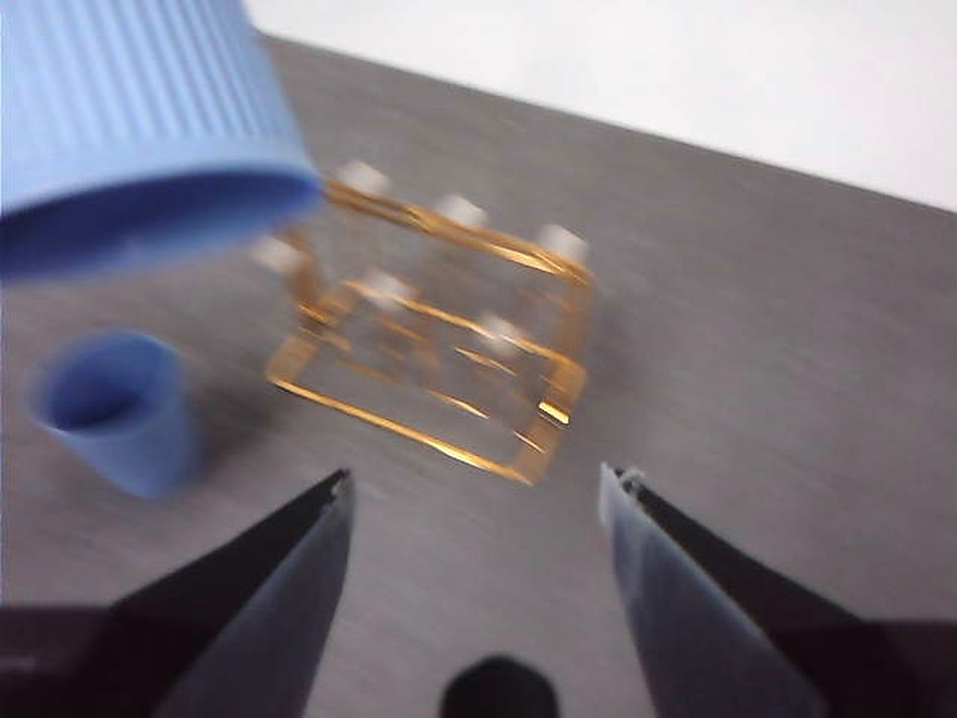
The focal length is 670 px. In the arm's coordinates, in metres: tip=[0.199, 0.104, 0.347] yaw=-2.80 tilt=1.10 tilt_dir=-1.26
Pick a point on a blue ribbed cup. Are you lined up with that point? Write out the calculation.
Blue ribbed cup: pixel (154, 148)
Spot straight below the gripper: below the image
Gap right in the image ≈ -0.070 m
Gap up in the image ≈ 0.050 m
Image right, in the arm's axes = (cos(yaw), sin(yaw)) = (cos(-2.80), sin(-2.80)) = (-0.942, -0.335)
Image up, in the arm's axes = (-sin(yaw), cos(yaw)) = (0.335, -0.942)
Move = gap right × image right + gap up × image up = -0.070 × (-0.942, -0.335) + 0.050 × (0.335, -0.942) = (0.083, -0.024) m
New position = tip + move = (0.199, 0.104) + (0.083, -0.024) = (0.282, 0.080) m
Length of the move = √(0.083² + (-0.024)²) = 0.086 m
Lined up (within 0.02 m)? 0.086 ≥ 0.02, so no
